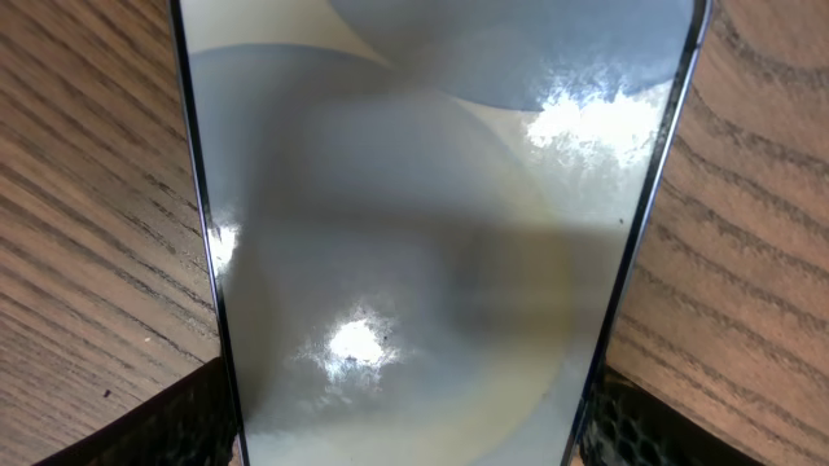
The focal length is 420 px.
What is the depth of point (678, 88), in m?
0.068
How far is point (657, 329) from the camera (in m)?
0.090
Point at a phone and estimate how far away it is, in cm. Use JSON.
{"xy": [430, 136], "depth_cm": 6.9}
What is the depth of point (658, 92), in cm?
6.7
